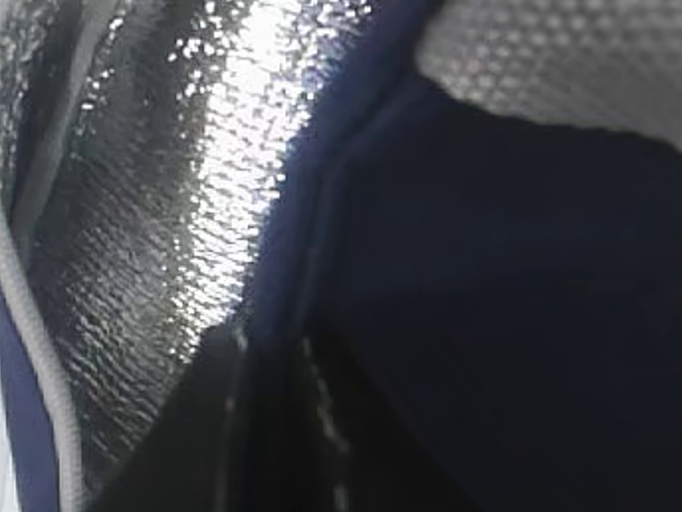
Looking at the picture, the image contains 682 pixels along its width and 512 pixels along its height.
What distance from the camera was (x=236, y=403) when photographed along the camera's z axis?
9.7cm

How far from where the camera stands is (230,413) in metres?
0.095

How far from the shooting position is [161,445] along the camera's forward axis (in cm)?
9.0

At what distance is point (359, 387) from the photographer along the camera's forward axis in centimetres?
10.1

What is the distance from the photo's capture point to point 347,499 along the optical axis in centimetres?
8.2
